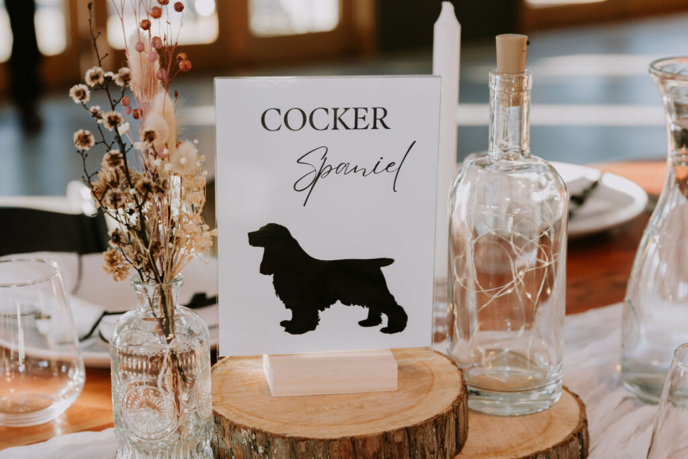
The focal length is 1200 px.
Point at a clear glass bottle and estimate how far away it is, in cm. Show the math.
Position in the image: (509, 263)
Edge pixels: (506, 76), (509, 414)
Span in the image = √((509 − 506)² + (414 − 76)²) = 338 px
True span ≈ 25.0 cm
Distance from the camera = focal length × true span / span in the image = 1200 × 25.0 / 338 = 88.8 cm
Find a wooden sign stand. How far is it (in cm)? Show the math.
Position in the image: (330, 372)
Edge pixels: (265, 375), (396, 371)
Span in the image = √((396 − 265)² + (375 − 371)²) = 131 px
True span ≈ 9.6 cm
Distance from the camera = focal length × true span / span in the image = 1200 × 9.6 / 131 = 87.9 cm
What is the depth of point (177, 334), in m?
0.81
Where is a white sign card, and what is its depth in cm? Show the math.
Position in the image: (324, 212)
Edge pixels: (316, 350), (335, 78)
Span in the image = √((335 − 316)² + (350 − 78)²) = 273 px
True span ≈ 19.5 cm
Distance from the camera = focal length × true span / span in the image = 1200 × 19.5 / 273 = 85.7 cm
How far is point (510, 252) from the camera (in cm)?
87.7
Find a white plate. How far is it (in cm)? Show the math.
Position in the image: (600, 199)
Edge pixels: (551, 163), (639, 214)
Span in the image = √((639 − 551)² + (214 − 163)²) = 102 px
True span ≈ 10.9 cm
Distance from the camera = focal length × true span / span in the image = 1200 × 10.9 / 102 = 128.2 cm
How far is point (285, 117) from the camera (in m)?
0.83
